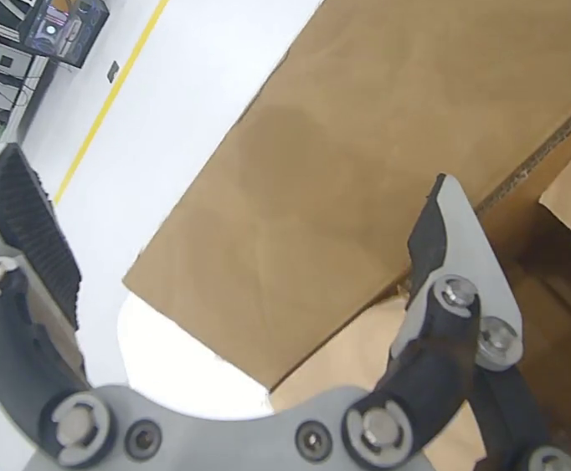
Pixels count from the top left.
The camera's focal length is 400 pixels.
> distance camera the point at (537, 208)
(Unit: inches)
9.7 inches
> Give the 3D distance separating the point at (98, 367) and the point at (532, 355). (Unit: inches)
74.4 inches
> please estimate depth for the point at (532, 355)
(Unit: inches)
13.0 inches
